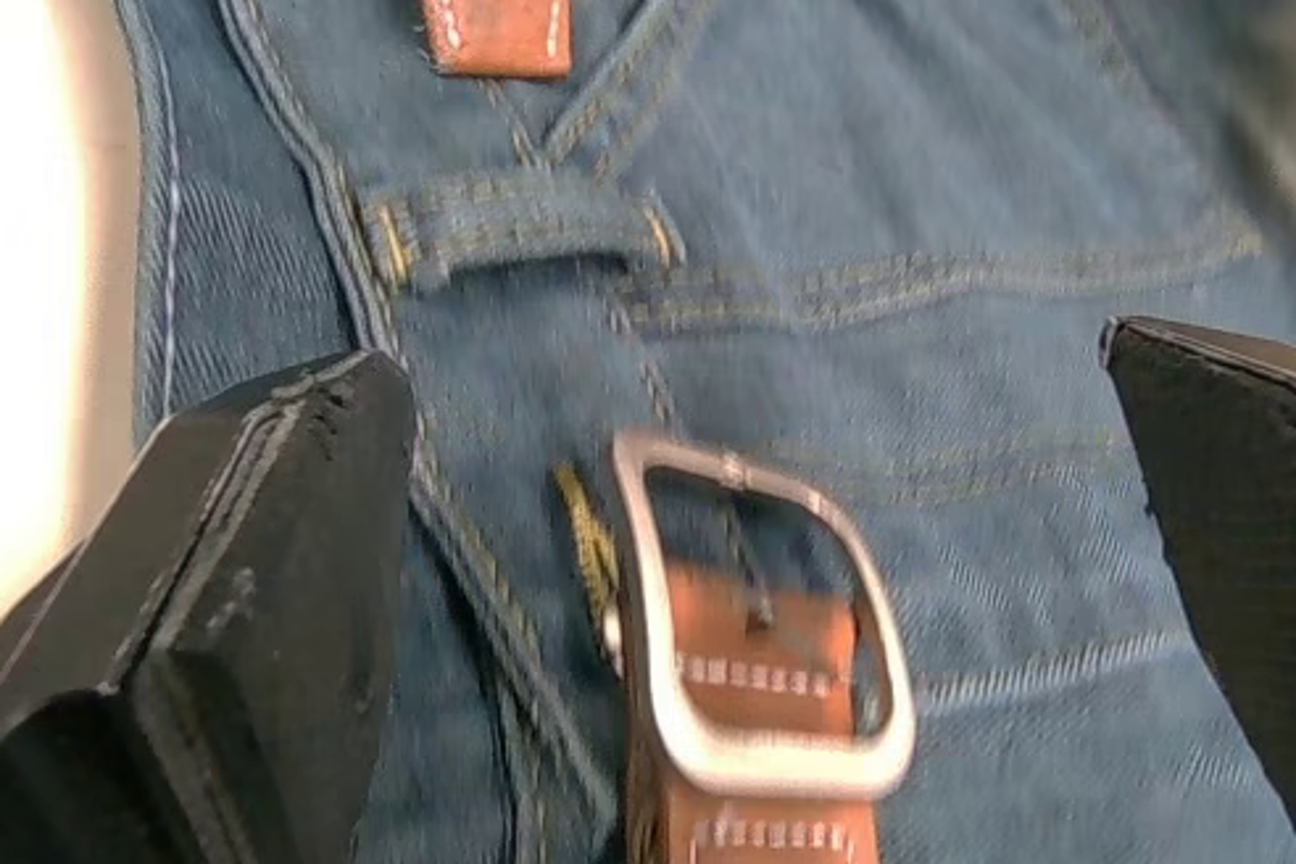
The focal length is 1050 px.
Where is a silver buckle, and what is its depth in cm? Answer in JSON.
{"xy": [723, 759], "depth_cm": 11.5}
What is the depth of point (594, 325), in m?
0.16
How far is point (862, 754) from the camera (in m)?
0.13
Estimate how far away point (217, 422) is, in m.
0.07
